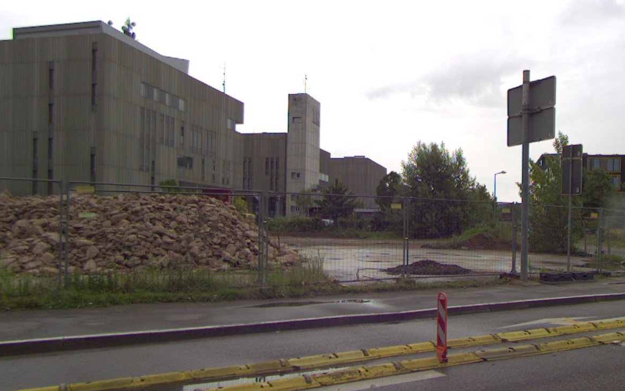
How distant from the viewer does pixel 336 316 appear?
8351 millimetres

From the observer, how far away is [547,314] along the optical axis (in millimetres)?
8599

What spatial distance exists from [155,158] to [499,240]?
60.0 metres

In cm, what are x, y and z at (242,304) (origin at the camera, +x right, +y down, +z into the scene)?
(-116, 178, 898)

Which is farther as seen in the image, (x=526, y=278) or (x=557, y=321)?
(x=526, y=278)

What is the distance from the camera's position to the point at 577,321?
754 cm

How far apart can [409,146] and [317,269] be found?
126 feet

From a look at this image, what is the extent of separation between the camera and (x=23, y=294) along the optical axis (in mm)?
8760

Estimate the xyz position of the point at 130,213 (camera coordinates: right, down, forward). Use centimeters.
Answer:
(-549, 56, 1684)

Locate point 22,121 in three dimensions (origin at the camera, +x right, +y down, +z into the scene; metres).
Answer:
(-37.15, -9.03, 73.31)

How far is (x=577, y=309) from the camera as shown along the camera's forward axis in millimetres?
9081

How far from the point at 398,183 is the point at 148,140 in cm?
4303

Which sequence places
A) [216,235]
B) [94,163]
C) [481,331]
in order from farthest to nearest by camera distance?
[94,163] > [216,235] > [481,331]

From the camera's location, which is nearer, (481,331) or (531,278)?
(481,331)

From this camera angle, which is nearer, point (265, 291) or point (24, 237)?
point (265, 291)

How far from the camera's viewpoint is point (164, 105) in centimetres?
8213

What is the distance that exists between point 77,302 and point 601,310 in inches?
354

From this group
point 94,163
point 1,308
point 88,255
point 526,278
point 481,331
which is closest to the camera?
point 481,331

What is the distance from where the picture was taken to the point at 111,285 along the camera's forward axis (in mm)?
9514

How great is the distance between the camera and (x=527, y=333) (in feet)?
23.1

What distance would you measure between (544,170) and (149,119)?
206ft

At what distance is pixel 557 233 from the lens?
2806 cm

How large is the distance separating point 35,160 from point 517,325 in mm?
75588
